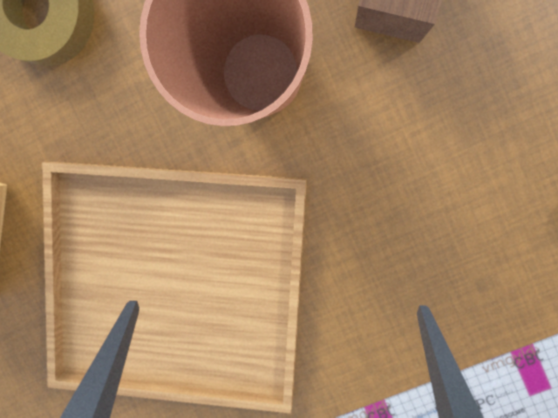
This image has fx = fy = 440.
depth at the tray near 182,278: 31.8 centimetres
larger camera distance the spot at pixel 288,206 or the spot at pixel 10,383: the spot at pixel 10,383
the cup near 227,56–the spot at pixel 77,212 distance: 15.5 centimetres
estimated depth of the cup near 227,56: 29.0 centimetres
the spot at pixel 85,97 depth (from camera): 31.1 centimetres
